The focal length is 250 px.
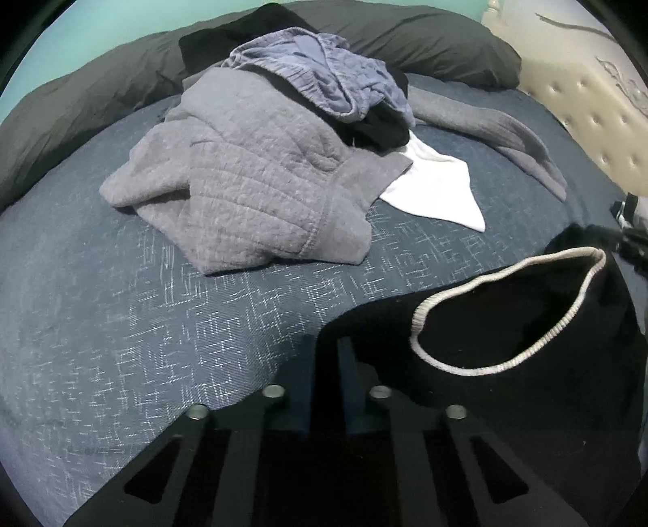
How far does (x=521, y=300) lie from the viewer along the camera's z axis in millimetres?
145

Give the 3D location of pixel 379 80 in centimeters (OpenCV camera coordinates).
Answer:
(6.3, -22.4, 21.7)

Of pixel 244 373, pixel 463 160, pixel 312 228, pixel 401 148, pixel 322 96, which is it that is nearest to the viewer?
pixel 244 373

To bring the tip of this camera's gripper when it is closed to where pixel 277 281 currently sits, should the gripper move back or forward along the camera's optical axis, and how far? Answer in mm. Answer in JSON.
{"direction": "forward", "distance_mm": 25}

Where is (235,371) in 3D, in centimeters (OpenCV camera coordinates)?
(-5.0, 5.2, 12.5)

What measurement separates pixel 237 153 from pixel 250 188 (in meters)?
0.03

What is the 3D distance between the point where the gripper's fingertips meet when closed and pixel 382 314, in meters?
0.04

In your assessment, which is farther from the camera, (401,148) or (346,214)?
(401,148)

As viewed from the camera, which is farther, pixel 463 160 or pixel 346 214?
pixel 463 160

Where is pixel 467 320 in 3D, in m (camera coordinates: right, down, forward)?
(0.092, 0.028, 0.141)

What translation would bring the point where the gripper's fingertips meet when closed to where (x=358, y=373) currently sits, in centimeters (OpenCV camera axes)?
(1.3, 0.3, -3.8)

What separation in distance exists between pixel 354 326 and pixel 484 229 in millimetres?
162

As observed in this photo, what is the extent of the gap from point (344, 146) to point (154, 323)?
0.653 ft

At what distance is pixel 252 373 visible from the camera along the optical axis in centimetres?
12.6

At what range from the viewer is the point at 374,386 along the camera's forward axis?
85mm

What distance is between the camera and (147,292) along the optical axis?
5.62 inches

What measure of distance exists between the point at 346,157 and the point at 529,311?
0.19m

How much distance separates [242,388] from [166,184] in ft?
0.50

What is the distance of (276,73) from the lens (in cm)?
15.8

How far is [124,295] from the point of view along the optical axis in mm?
140

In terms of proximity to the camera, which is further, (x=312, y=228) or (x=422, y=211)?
(x=422, y=211)

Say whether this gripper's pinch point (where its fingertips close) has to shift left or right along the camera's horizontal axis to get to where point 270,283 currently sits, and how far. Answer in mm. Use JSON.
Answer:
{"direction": "left", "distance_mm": 34}

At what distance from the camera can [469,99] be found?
0.42 m

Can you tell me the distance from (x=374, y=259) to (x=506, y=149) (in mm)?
334

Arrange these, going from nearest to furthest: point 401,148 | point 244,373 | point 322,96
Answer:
point 244,373 < point 322,96 < point 401,148

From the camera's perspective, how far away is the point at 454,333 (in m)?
0.14

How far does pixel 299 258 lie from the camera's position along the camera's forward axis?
0.16 meters
